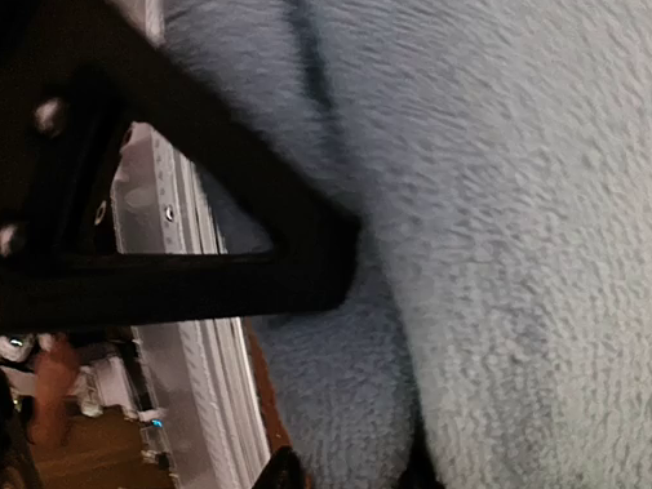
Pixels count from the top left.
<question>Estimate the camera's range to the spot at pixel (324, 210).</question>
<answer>8.3 cm</answer>
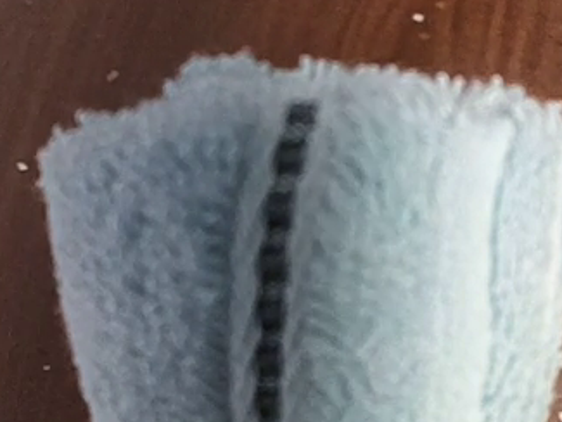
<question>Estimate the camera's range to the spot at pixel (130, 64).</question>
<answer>20.4 cm</answer>
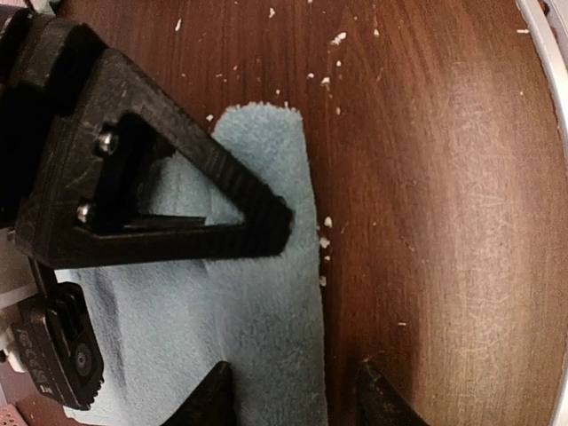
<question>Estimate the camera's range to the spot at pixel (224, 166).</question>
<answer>8.7 cm</answer>
